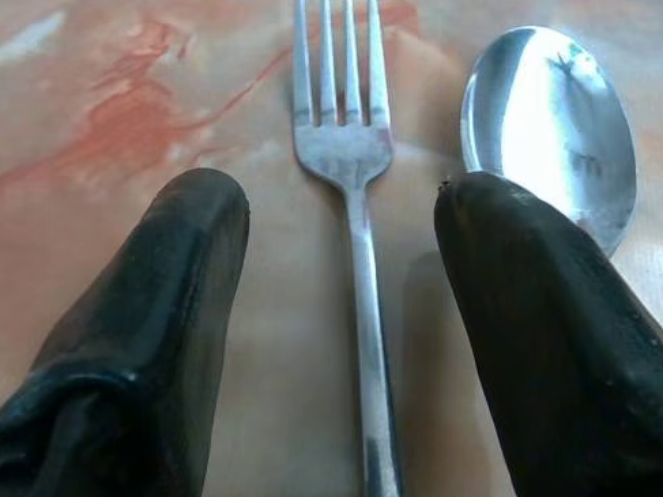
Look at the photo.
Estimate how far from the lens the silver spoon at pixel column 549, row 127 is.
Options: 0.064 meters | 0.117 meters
0.117 meters
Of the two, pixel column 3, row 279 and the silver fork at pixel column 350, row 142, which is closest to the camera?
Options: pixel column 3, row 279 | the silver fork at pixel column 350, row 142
pixel column 3, row 279
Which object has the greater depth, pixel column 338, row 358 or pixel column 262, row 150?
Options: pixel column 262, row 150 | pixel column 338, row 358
pixel column 262, row 150
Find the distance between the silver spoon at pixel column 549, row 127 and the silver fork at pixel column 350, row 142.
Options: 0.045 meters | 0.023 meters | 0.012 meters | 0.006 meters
0.045 meters
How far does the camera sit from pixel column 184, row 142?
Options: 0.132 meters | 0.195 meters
0.132 meters
